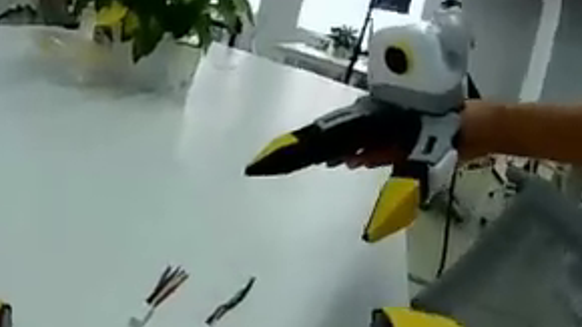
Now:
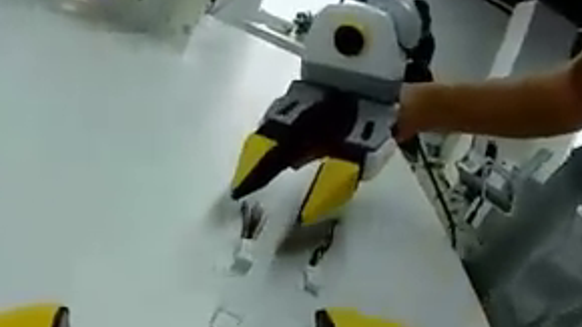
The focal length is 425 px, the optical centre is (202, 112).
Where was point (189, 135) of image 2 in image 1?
[151, 201]
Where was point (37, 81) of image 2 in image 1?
[26, 168]
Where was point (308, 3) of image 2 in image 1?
[340, 16]
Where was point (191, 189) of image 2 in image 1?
[132, 254]
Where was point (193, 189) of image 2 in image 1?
[134, 254]
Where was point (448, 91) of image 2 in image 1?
moved
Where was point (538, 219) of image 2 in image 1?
[483, 256]
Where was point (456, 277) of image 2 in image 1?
hidden
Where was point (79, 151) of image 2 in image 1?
[46, 230]
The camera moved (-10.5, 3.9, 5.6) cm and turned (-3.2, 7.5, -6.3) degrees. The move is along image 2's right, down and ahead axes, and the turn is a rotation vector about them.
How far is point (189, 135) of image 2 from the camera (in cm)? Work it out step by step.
Same point in image 1: (151, 201)
Lens distortion: small
Without the rotation = (151, 201) rotated by (3.2, -7.5, 6.3) degrees = (86, 169)
Disparity in x = 86 − 189 = -103 px
Pixels from centre = 86 − 202 = -116 px
Depth = (focal length × move right − pixels from centre × move ahead) / disparity = (425 × (-10.5) − (-116) × 5.6) / (-103) = (-4462.5 − (-649.6)) / (-103) = -3812.9 / (-103) = 37.0 cm
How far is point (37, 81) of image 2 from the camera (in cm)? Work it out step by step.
Same point in image 1: (26, 168)
Lens distortion: too large to triangulate
Depth by eye ≈ 33.9 cm
